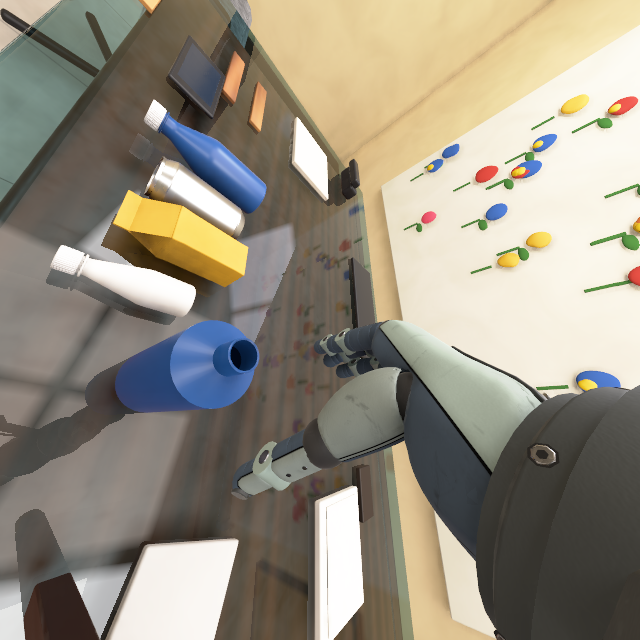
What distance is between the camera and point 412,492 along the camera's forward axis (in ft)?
4.373

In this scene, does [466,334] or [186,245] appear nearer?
[186,245]

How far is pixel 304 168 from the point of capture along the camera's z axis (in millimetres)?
676

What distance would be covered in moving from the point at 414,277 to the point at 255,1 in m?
2.403

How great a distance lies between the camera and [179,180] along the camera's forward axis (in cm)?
29.0

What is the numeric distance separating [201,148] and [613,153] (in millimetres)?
2012

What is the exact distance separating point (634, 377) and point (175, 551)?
160.4 centimetres

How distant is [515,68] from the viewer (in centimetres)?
175.0

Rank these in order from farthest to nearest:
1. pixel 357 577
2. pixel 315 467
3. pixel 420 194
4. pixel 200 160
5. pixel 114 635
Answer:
pixel 420 194
pixel 357 577
pixel 200 160
pixel 114 635
pixel 315 467

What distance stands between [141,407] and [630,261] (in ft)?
5.984

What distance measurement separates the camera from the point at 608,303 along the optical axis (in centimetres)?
104.8

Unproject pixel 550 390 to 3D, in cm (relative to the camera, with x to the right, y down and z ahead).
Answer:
(108.5, 33.2, 107.8)

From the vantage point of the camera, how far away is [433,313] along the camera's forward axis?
1522 millimetres

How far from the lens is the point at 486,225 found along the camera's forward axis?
58.07 inches

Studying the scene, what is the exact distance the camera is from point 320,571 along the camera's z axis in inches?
14.46

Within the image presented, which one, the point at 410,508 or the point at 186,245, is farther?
the point at 410,508

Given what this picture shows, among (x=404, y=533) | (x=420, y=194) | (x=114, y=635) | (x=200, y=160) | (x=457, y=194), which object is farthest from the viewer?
(x=420, y=194)

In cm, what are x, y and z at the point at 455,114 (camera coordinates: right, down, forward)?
(116.3, -176.4, 196.7)

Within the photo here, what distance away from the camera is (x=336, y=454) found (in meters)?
0.081

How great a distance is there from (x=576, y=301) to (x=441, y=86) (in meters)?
2.367

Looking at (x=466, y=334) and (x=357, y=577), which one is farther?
(x=466, y=334)

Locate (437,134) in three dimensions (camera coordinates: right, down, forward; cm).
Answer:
(103.7, -163.7, 202.2)

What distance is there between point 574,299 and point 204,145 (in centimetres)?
162.7
